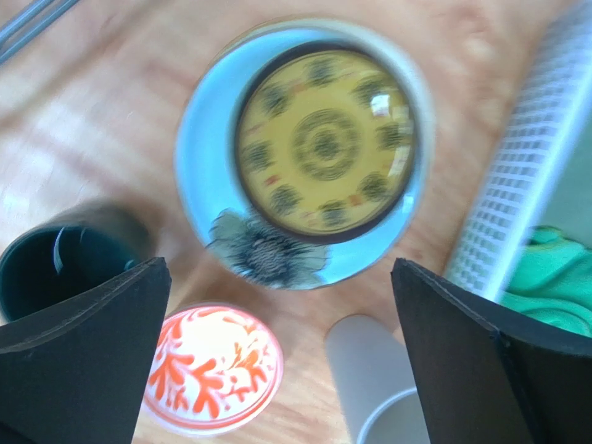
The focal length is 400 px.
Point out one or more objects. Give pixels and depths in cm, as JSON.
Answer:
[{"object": "yellow plate", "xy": [324, 144], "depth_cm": 31.4}, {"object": "teal plate", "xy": [203, 158], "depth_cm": 28.7}]

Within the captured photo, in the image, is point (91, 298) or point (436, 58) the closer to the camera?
point (91, 298)

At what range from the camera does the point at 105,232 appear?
267mm

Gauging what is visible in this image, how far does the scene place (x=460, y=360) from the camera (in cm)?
9.4

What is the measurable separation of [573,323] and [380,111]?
23.5 centimetres

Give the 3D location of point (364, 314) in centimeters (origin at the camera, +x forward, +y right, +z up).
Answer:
(39.3, 6.7, -9.1)

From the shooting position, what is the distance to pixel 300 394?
40.0 cm

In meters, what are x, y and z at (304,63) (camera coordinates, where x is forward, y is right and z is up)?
(0.290, 0.006, 0.116)

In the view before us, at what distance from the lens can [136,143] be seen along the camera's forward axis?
12.15 inches

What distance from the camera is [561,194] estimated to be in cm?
34.5

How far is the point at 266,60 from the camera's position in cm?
28.0

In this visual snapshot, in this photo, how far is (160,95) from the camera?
304mm

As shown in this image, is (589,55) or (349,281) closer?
(589,55)

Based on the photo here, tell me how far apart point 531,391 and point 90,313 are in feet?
0.29

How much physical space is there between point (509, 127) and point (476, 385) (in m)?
0.33

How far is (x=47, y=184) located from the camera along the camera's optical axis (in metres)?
0.30

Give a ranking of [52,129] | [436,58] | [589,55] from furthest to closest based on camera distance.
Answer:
[436,58], [52,129], [589,55]

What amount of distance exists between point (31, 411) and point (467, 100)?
381 millimetres
